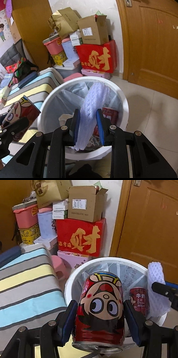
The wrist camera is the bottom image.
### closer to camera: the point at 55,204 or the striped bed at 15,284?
The striped bed at 15,284

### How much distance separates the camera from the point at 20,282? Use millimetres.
236 mm

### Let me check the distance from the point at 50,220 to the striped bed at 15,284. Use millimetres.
747 mm

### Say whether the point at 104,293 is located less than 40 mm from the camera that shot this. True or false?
False

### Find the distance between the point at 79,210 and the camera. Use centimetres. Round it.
69 cm

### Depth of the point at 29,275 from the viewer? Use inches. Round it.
10 in

